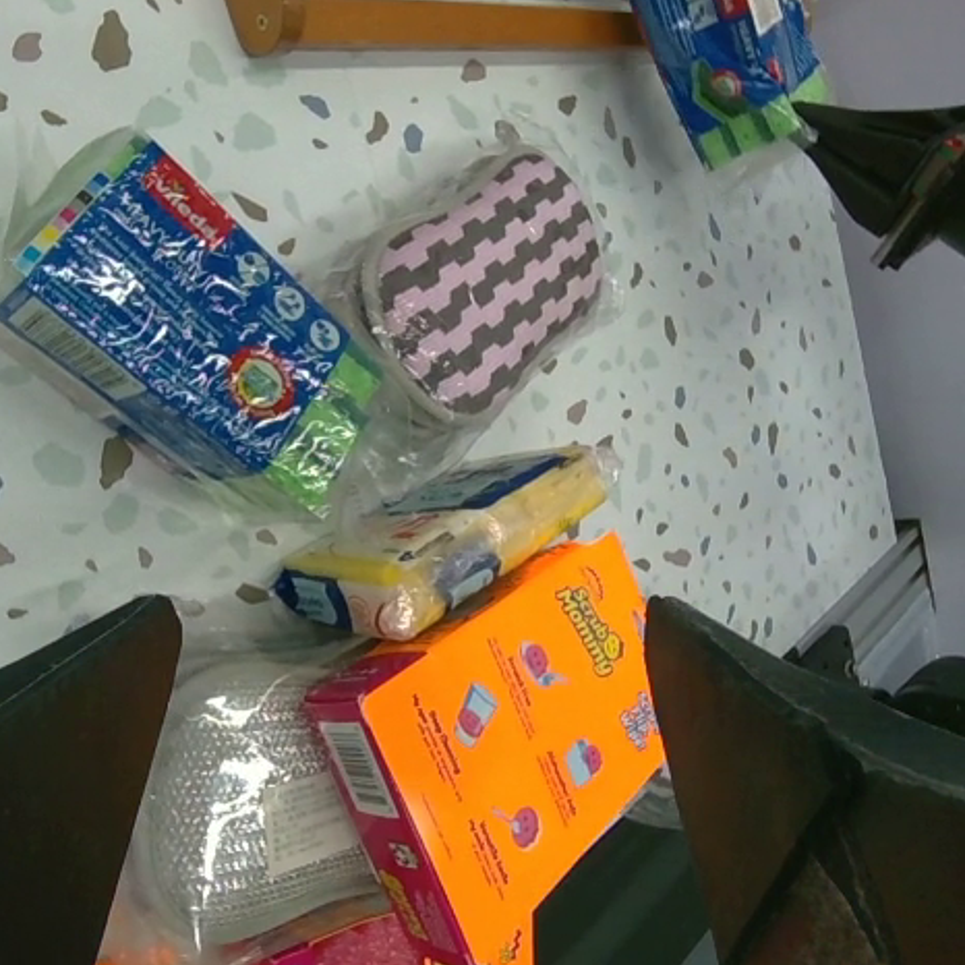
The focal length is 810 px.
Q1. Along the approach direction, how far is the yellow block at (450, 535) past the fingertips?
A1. 10.8cm.

